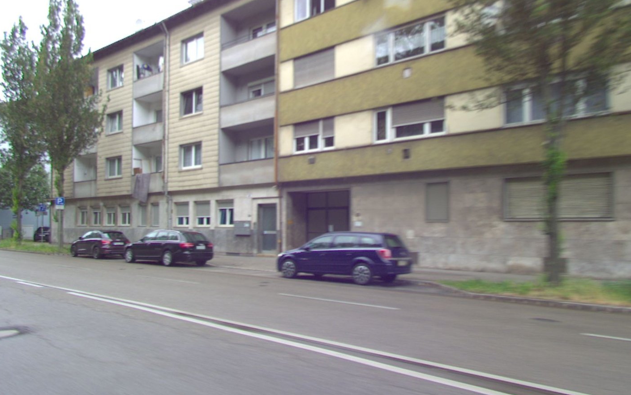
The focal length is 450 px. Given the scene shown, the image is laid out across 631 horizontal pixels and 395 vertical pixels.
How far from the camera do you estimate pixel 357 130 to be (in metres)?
18.0

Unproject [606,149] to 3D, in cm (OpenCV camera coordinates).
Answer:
(815, -131, 1271)

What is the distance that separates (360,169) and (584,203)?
25.3ft

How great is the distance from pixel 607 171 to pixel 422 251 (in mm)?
6171

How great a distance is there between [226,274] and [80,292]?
771 centimetres

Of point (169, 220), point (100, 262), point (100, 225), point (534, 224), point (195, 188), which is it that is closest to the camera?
point (534, 224)

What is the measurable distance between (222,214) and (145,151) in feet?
27.5

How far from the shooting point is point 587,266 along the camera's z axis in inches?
514

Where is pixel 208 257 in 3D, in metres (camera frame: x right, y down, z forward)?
(-4.39, 2.36, 18.05)

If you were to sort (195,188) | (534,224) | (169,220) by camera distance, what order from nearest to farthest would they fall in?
(534,224) < (195,188) < (169,220)

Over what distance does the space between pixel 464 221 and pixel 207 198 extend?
1393 centimetres

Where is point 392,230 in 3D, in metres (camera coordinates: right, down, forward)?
(2.92, 1.22, 17.03)

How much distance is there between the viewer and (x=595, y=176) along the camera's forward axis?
1309cm

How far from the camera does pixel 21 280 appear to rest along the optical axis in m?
13.7

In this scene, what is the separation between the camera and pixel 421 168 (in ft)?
52.9

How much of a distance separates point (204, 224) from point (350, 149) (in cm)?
1023

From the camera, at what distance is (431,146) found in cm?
1592

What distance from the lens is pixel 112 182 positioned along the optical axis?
97.5 feet

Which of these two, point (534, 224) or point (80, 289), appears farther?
point (534, 224)

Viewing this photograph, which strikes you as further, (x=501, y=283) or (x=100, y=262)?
(x=100, y=262)

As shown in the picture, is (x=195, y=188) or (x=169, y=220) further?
(x=169, y=220)

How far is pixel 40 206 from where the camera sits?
41331mm

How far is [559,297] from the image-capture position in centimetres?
989
